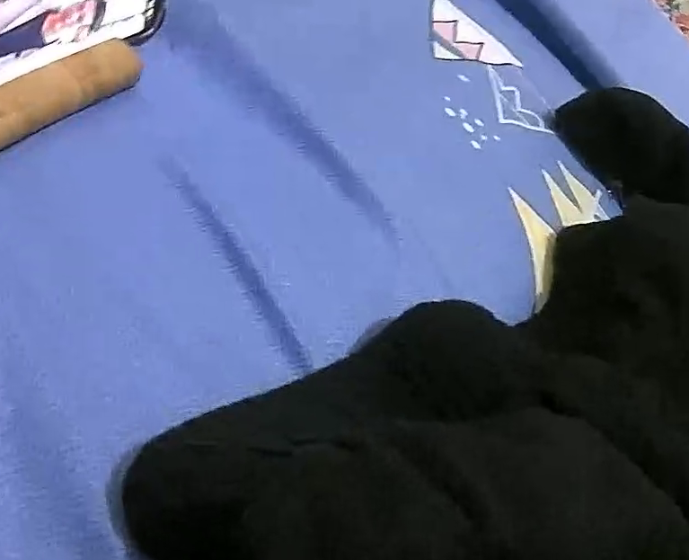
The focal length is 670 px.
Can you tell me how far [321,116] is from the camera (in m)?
0.285

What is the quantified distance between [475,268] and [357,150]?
72mm

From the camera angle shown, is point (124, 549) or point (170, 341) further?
point (170, 341)

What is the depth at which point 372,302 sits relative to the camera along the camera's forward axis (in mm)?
247

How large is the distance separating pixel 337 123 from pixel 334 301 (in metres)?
0.091

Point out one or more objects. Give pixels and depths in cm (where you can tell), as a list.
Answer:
- small wooden stand (48, 107): 22.8 cm
- pants (525, 448)

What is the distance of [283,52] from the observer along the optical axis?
304 mm

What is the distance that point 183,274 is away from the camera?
0.218 m

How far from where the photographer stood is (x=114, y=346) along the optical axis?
18.9 centimetres

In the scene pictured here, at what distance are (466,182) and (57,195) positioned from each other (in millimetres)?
192

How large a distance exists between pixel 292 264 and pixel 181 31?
129 mm

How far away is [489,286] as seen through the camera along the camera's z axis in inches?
11.49

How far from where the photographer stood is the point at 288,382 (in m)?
0.197

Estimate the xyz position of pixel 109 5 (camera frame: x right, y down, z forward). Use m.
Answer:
(-0.091, -0.113, 0.242)

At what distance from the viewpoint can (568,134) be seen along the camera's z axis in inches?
16.89

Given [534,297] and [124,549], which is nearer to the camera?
[124,549]

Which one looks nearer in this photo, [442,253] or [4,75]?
[4,75]

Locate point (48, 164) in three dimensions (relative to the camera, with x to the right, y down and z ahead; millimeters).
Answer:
(-104, -45, 223)
